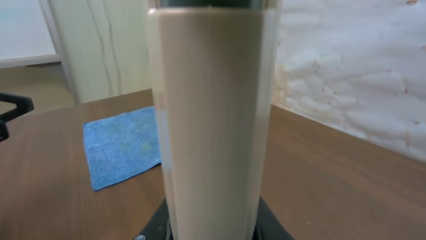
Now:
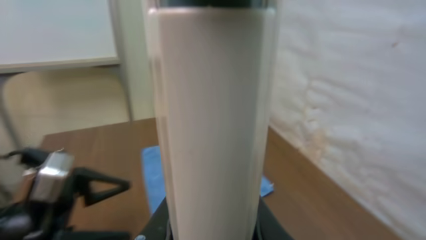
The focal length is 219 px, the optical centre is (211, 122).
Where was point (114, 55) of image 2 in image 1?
[53, 53]
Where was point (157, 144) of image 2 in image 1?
[103, 118]
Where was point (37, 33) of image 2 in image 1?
out of view
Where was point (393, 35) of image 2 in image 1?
out of view
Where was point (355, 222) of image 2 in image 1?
[331, 142]
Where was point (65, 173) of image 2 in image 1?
out of view
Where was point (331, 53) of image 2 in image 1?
out of view
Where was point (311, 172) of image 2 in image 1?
[278, 113]
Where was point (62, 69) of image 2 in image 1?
out of view
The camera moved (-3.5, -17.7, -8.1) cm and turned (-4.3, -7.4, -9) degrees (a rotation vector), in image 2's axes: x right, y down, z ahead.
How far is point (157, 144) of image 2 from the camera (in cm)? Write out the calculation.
Match in image 1: (103, 118)
Lens distortion: small
With the camera's turn undone = (103, 118) rotated by (4.3, 7.4, 9) degrees = (139, 88)
Disparity in y = 88 - 144 = -56 px
Pixels from centre = 88 - 122 = -34 px
Depth = (focal length * move down - pixels from centre * move ahead) / disparity = (219 * (-17.7) - (-34) * (-8.1)) / (-56) = (-3876.3 - 275.4) / (-56) = -4151.7 / (-56) = 74.1 cm
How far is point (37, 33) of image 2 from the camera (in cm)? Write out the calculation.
Match in image 1: out of view, so can't triangulate
Depth ≈ 108.6 cm
